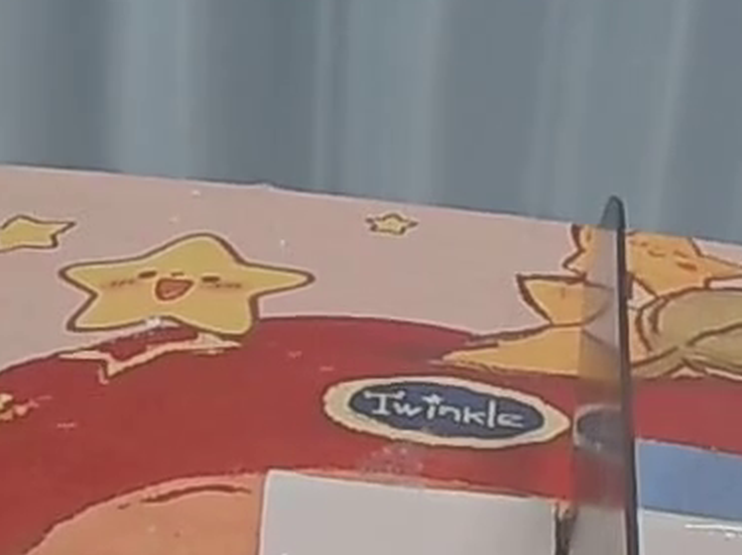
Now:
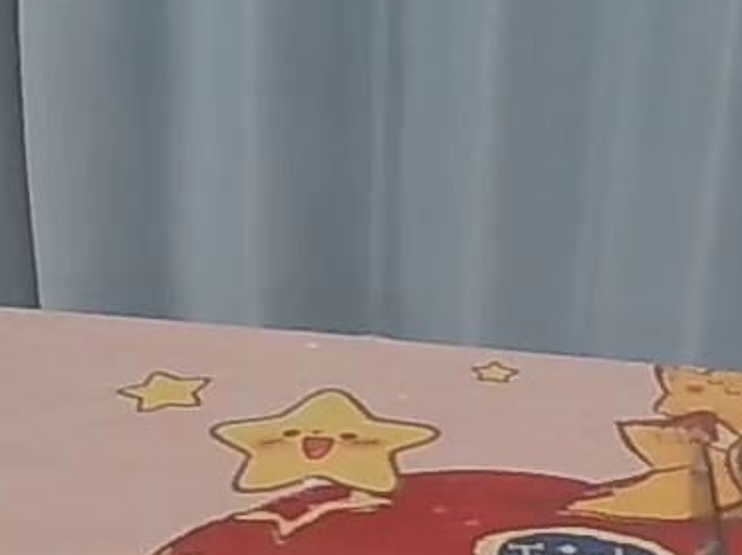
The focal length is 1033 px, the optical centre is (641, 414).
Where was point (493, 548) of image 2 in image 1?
[345, 394]
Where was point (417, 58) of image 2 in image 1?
out of view
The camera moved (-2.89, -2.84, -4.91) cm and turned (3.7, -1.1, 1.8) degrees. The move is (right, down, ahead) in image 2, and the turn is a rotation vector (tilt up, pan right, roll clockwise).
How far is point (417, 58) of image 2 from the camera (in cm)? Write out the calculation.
Same point in image 1: out of view, so can't triangulate
Depth ~ 89.5 cm
